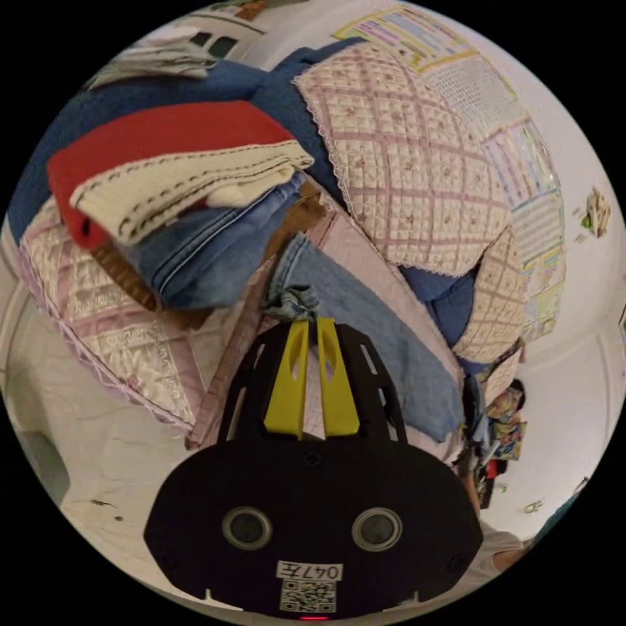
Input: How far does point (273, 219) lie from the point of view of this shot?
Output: Approx. 258 millimeters
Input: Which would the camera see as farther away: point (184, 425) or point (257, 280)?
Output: Point (257, 280)
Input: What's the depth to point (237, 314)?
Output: Approx. 234 millimeters
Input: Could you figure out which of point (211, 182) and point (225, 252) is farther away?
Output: Point (225, 252)
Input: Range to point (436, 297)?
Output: Approx. 768 millimeters
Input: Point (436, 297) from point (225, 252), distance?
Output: Approx. 902 millimeters
